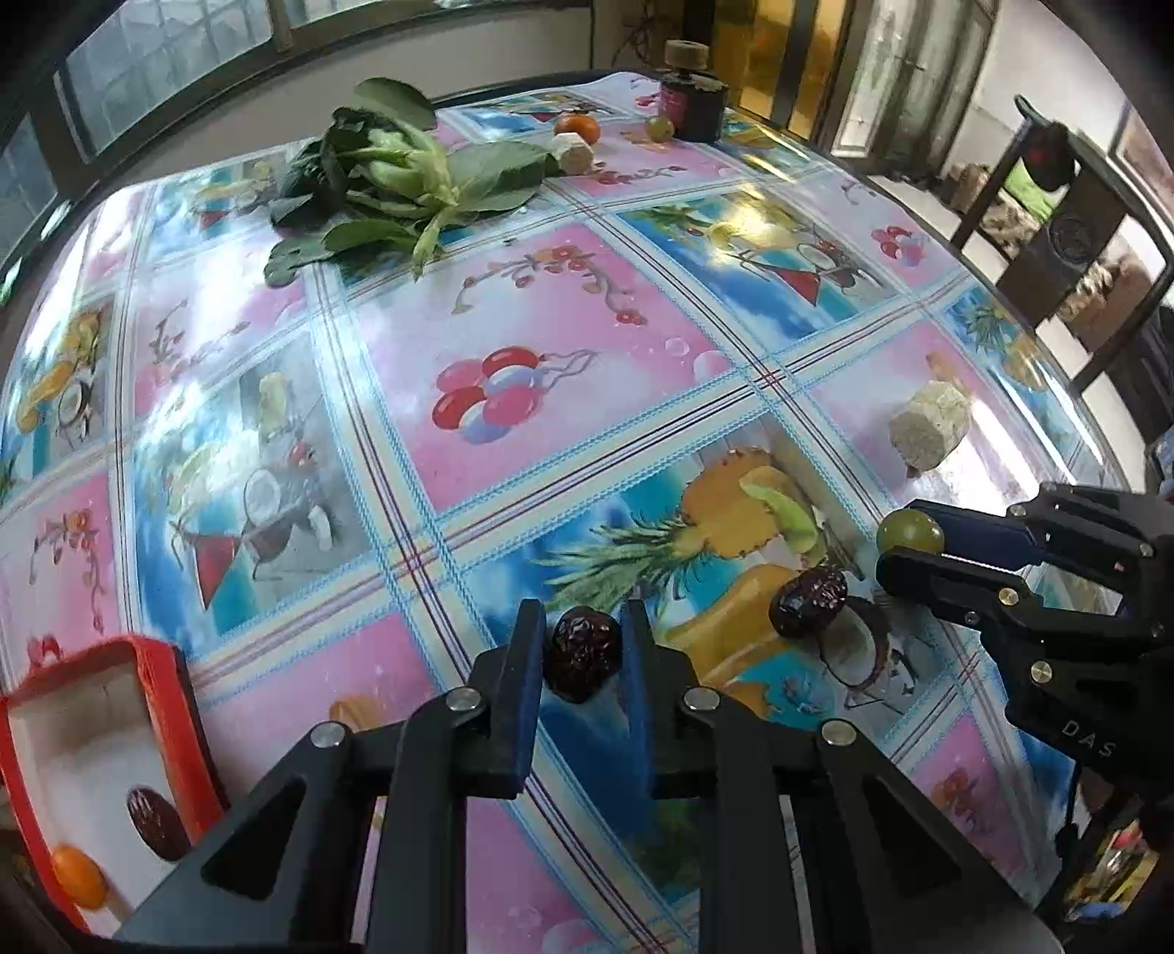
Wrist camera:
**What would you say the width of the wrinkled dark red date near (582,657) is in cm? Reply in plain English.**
Best guess: 2.1 centimetres.

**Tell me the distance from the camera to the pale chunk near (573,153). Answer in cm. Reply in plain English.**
I'd estimate 22.8 centimetres.

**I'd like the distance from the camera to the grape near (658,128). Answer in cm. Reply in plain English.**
Its depth is about 26.6 centimetres.

